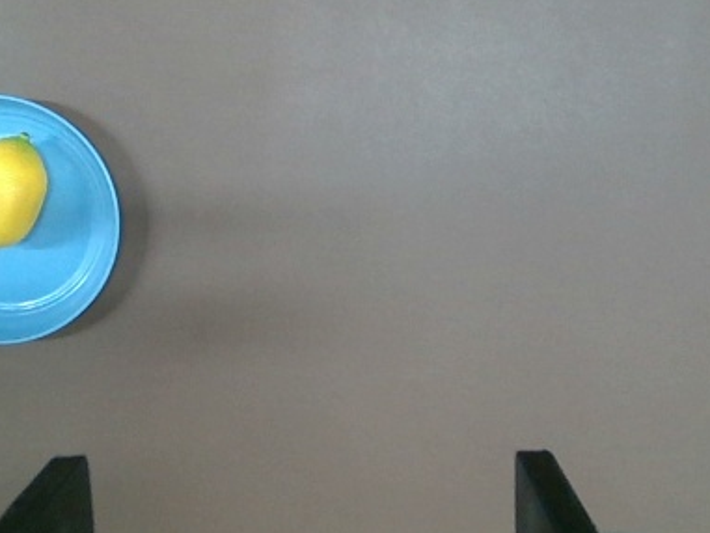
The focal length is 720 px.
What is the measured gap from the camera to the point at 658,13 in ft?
1.874

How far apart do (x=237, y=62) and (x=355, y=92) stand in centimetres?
9.8

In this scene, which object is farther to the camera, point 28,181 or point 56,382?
point 56,382

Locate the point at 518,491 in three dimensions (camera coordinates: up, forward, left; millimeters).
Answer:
(-46, 152, -34)

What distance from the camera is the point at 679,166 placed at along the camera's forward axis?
0.595 m

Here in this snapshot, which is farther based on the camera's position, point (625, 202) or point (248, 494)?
point (248, 494)

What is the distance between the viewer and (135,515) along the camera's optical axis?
0.638 metres

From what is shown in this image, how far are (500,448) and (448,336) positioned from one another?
10.9 cm

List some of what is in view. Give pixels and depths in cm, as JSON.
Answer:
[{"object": "table", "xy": [304, 524], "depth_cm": 64.4}]

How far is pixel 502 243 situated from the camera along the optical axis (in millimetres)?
603

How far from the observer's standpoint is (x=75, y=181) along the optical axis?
1.889ft

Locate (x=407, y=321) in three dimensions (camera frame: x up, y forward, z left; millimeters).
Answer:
(-45, 614, -44)

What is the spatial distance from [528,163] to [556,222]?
0.056 meters

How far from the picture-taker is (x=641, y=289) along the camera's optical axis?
0.613 metres

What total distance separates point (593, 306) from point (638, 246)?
2.46 inches

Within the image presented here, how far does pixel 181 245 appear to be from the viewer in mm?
597

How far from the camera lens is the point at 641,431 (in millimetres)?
637

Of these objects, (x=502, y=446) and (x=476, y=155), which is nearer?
(x=476, y=155)
